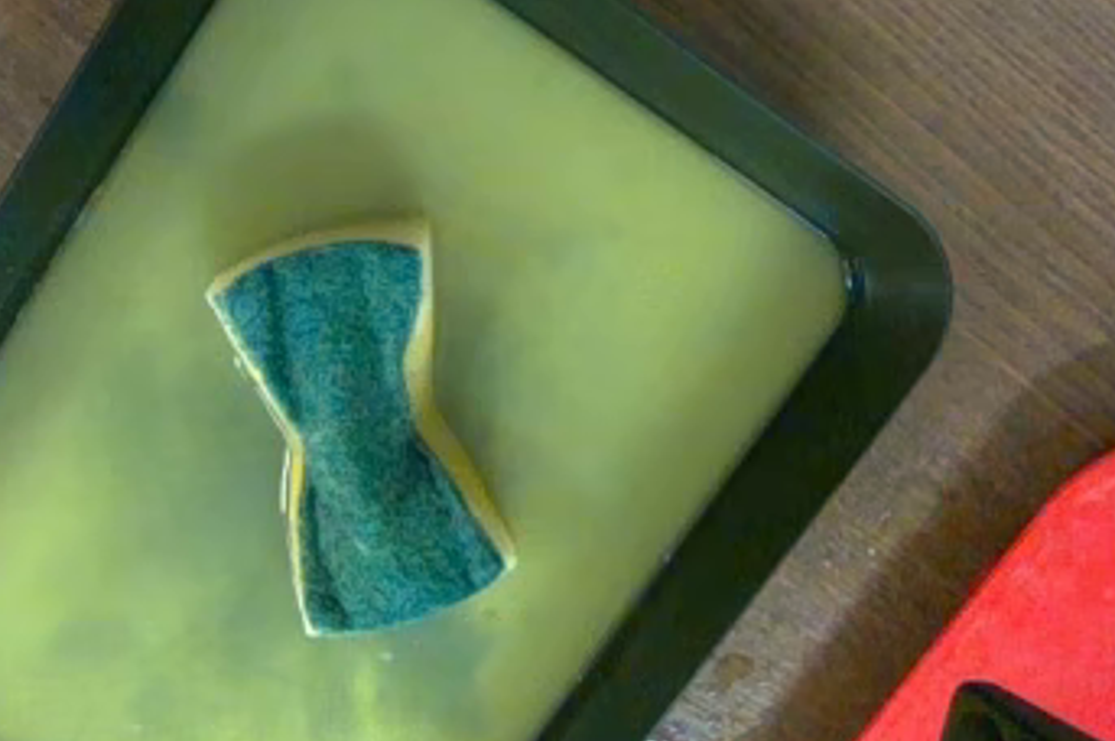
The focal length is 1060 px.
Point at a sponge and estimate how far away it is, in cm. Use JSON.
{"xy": [398, 537], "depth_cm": 24.6}
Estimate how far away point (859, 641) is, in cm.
28.4
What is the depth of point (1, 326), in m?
0.258
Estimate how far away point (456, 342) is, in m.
0.267
